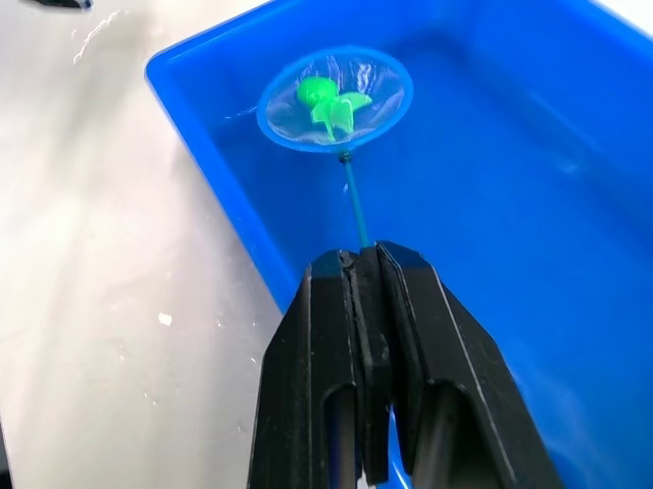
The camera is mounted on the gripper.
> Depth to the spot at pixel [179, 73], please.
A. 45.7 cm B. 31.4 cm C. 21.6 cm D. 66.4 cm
C.
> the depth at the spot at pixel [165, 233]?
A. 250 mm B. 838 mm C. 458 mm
A.
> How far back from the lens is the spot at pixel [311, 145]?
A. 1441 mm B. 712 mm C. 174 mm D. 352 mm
C.
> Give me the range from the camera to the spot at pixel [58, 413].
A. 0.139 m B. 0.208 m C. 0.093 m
B.
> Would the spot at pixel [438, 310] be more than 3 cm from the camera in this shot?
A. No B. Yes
B.
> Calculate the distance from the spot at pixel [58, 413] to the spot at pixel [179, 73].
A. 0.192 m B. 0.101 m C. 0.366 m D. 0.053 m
A.
